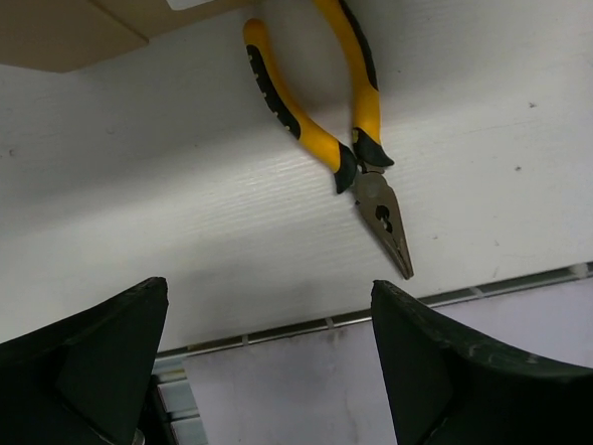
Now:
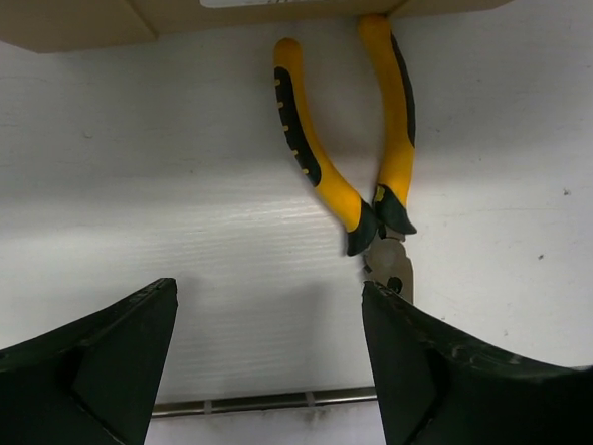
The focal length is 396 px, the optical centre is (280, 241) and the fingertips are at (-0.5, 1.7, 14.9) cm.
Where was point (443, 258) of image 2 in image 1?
[424, 183]
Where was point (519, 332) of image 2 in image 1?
[509, 241]
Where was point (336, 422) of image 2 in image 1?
[354, 339]
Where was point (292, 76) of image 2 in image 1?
[261, 50]
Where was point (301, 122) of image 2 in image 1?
[275, 87]
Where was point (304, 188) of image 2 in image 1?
[291, 142]
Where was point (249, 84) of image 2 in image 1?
[229, 63]
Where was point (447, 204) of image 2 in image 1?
[421, 135]
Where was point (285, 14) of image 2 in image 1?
out of view
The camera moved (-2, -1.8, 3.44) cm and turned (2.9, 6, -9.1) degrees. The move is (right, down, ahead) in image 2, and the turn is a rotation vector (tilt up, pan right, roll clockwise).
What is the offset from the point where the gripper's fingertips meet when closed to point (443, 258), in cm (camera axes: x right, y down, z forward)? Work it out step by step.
Match in image 1: (424, 183)
Lens distortion: small
With the camera's turn undone = (424, 183) rotated by (-2.9, -6, 9.1) degrees = (384, 224)
Disparity in x = 384 - 443 = -59 px
Pixels from centre = 384 - 280 = 104 px
Depth = (focal length × move right - pixels from centre × move ahead) / disparity = (396 × (-2) - 104 × 3.44) / (-59) = (-792 - 357.76) / (-59) = -1149.76 / (-59) = 19.5 cm
Right of the camera = (x - centre x) × depth / focal length = (443 - 280) × 19.5 / 396 = 8.0 cm
Down from the camera = (y - centre y) × depth / focal length = (258 - 241) × 19.5 / 396 = 0.8 cm
From the fingertips = (right, down, depth) - fingertips = (8.0, 0.8, 19.5) - (-0.5, 1.7, 14.9) = (8.5, -0.9, 4.6) cm
If I closed now, would that point be between the fingertips? no
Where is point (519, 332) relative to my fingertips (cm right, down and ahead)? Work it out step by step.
Match in image 1: (509, 241)
Lens distortion: small
With the camera's turn undone = (509, 241) rotated by (-2.9, -6, 9.1) degrees = (453, 292)
Disparity in x = 453 - 519 = -66 px
Pixels from centre = 453 - 280 = 173 px
Depth = (focal length × move right - pixels from centre × move ahead) / disparity = (396 × (-2) - 173 × 3.44) / (-66) = (-792 - 595.12) / (-66) = -1387.12 / (-66) = 21.0 cm
Right of the camera ≈ 12.8 cm
Down from the camera ≈ 4.9 cm
From the fingertips = (right, down, depth) - fingertips = (12.8, 4.9, 21.0) - (-0.5, 1.7, 14.9) = (13.3, 3.2, 6.1) cm
If I closed now, would that point be between the fingertips? no
